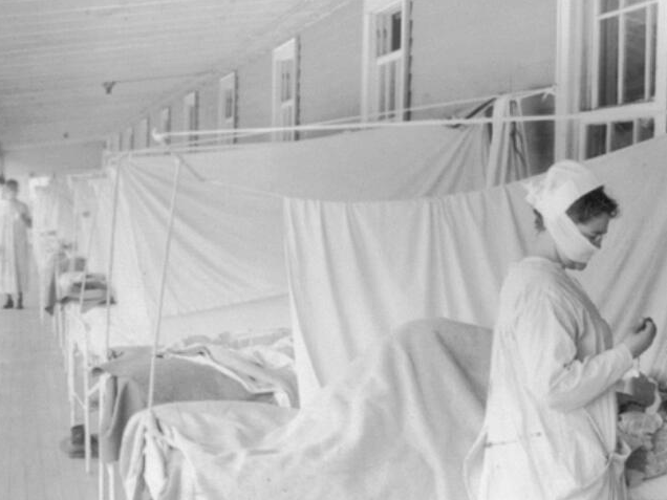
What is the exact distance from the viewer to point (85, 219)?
11867 millimetres

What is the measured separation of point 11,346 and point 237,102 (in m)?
3.73

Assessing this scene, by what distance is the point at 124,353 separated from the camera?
5.74m

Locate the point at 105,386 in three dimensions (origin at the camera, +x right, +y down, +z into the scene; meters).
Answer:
(-1.03, 0.61, 4.97)

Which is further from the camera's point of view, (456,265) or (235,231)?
(235,231)

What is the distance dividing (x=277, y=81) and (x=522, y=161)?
16.6ft

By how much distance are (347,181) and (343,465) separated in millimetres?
2103

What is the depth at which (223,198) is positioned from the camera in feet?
18.7

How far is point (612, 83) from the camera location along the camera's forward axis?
524 cm

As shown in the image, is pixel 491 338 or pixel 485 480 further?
pixel 491 338

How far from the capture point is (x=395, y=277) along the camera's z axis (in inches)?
183

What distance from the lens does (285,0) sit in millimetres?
8319

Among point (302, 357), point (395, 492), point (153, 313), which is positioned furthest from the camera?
point (153, 313)

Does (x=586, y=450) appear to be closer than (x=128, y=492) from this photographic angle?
Yes

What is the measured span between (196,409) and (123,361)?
4.23ft

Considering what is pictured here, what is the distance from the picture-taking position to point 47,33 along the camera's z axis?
8.39m

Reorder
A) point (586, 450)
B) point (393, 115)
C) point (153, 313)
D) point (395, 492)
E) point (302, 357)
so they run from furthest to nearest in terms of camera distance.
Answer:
point (393, 115)
point (153, 313)
point (302, 357)
point (395, 492)
point (586, 450)

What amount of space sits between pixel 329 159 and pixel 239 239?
2.19 feet

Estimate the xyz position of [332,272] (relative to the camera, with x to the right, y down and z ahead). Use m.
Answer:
(0.00, 0.09, 4.56)

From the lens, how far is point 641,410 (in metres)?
3.90

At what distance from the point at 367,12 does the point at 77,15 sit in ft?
6.68

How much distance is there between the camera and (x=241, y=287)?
5.87 meters

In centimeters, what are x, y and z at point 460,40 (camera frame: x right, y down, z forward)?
(72, -120, 653)
